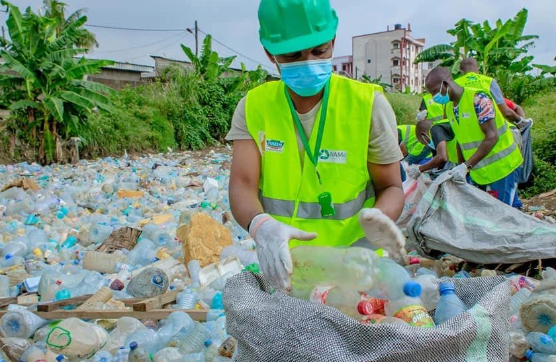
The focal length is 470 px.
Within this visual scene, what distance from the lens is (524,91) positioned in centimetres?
1666

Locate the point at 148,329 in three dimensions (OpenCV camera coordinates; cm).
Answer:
(-74, 86, 273)

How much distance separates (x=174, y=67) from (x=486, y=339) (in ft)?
61.7

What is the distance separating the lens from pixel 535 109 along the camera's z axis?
11.5 m

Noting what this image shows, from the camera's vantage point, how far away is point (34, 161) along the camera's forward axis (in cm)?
1264

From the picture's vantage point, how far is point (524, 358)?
217cm

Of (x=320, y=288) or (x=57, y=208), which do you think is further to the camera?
(x=57, y=208)

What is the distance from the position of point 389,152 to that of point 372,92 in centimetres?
23

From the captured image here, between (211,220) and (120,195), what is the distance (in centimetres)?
329

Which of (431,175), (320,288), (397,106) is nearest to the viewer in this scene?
(320,288)

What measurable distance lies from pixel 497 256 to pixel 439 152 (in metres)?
2.44

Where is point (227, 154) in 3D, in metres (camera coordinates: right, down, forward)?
(-1.58, -0.82, 14.73)

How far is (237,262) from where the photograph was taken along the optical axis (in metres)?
3.84

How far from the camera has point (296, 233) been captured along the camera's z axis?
4.94 feet

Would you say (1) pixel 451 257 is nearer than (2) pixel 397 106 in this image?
Yes

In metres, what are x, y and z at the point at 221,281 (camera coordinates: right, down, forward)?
(-0.41, 0.73, 3.42)

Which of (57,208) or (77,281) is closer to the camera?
(77,281)

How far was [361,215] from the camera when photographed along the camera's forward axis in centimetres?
152

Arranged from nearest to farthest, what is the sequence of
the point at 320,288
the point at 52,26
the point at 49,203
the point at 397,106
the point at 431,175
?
the point at 320,288
the point at 431,175
the point at 49,203
the point at 52,26
the point at 397,106

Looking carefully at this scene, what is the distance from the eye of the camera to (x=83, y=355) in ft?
8.09

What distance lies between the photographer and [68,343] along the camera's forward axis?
2.46 meters

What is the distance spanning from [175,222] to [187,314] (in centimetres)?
282

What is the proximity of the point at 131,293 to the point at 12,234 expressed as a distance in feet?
9.09
